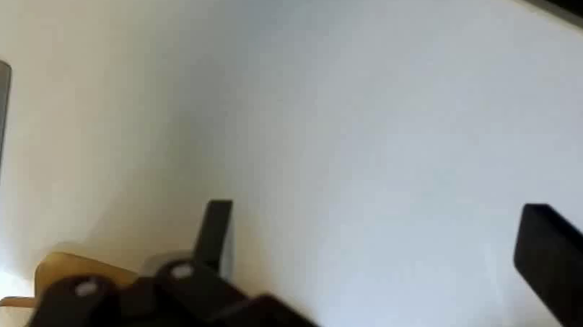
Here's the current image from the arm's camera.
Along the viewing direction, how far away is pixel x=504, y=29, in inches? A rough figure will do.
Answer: 10 in from the camera.
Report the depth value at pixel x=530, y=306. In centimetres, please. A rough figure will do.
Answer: The camera is 33 cm from pixel x=530, y=306.
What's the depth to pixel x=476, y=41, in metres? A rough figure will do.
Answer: About 0.25 m.
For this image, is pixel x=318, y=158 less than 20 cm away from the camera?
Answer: no
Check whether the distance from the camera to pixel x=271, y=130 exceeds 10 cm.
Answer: yes
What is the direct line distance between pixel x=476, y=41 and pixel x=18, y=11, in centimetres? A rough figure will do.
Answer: About 23 cm.
